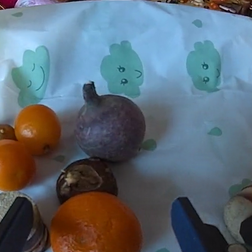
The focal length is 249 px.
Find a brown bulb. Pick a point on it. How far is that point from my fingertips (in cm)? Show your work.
Where the fingertips would meet: at (101, 202), depth ~ 13.1 cm
Brown bulb: at (87, 178), depth ~ 14.7 cm
Forward = object depth - fingertip depth = 14.7 - 13.1 = 1.6 cm
Right of the fingertips ~ -0.9 cm
Down from the fingertips ~ -1.0 cm
Distance = sqrt(forward**2 + right**2 + down**2) = sqrt(1.6**2 + (-0.9)**2 + (-1.0)**2) = 2.1 cm
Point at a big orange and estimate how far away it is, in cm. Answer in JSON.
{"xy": [97, 235], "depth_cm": 10.4}
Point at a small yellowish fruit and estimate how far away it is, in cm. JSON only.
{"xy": [0, 134], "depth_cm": 17.5}
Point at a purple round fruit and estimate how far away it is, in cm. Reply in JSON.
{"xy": [110, 127], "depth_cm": 15.6}
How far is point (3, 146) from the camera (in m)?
0.15
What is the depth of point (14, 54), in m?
0.24
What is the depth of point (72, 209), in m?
0.12
